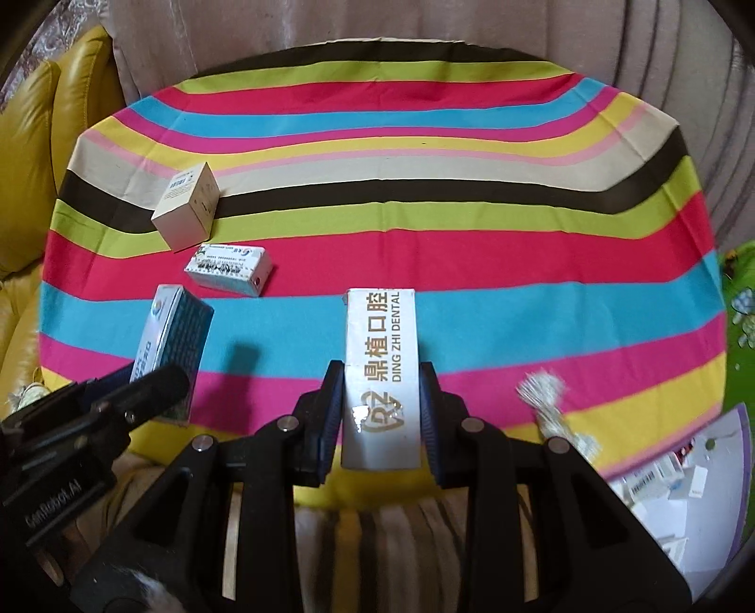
**Considering only width, is the glossy white dental box seen at (381, 377) too wide to pass between fingers opened to 4.2 cm? True or false?**
False.

**To reach the glossy white dental box seen at (381, 377) in this image, which way should the striped cloth seen at (472, 236) go vertically?**
Down.

**Does the striped cloth seen at (472, 236) lie farther from the camera than the glossy white dental box seen at (381, 377), or closer to it?**
Farther.

